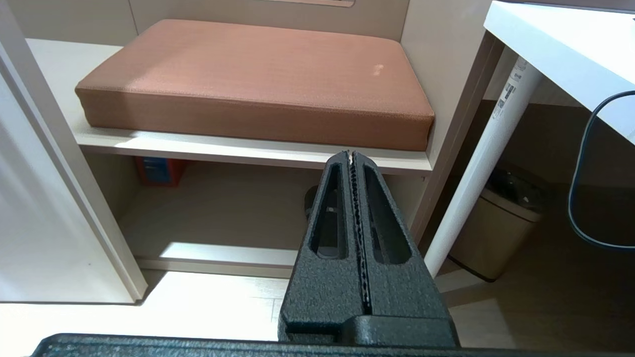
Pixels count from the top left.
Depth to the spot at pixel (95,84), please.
About 23.4 in.
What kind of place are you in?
You are indoors, facing a built-in bench with a cushion on top and an open space below, next to a white table.
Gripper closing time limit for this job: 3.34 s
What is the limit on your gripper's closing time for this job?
3.34 s
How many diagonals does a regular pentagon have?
A regular pentagon has five diagonals.
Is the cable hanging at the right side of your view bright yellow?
No, it's dark.
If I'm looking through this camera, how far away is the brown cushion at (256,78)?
Roughly 25.8 in from the viewpoint.
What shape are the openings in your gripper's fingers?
They are long, narrow slots with rounded corners.
